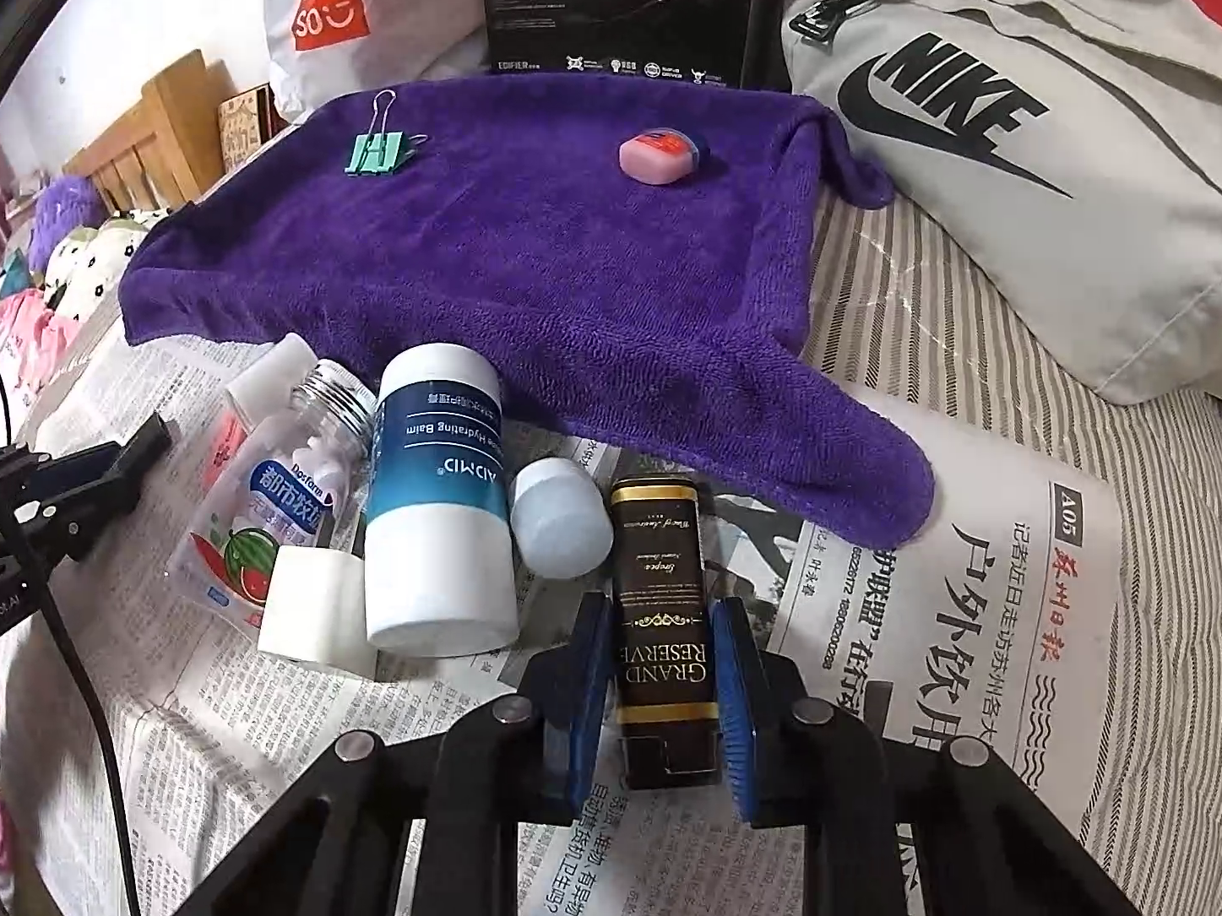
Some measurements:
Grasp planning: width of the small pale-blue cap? 0.022 metres.
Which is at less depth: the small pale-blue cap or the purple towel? The small pale-blue cap.
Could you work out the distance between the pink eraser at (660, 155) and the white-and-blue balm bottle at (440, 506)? 0.188 metres.
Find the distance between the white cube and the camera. 0.099 metres.
